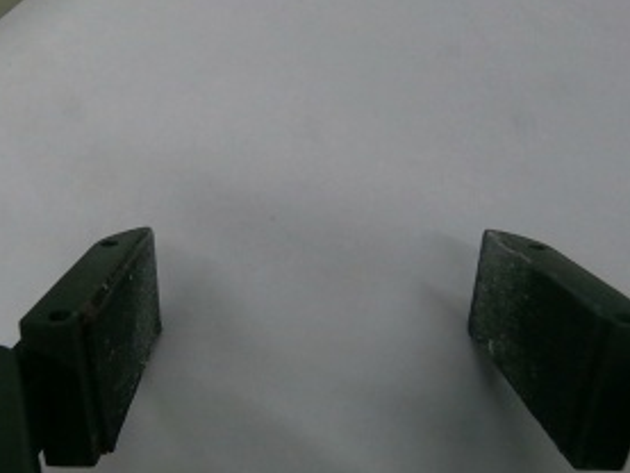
> The surface at column 435, row 167 or the surface at column 619, row 339: which one is farther away from the camera?
The surface at column 435, row 167
> is the surface at column 21, row 226 further away than 5.5 cm from cam
Yep
> How far is the surface at column 405, row 235 from me, looking through this camera? Answer in centimetres. Round it.
~12 cm
> Estimate how far from the lens the surface at column 199, row 237 is. Answer in centimetres. Round it.
~12 cm
> Tell me the distance from the camera to the surface at column 203, row 44. Answer in centimetres. Round it.
~15 cm
> Straight-line distance, the surface at column 435, row 167 to the surface at column 619, row 339? Answer in centimetres. Round it.
~7 cm
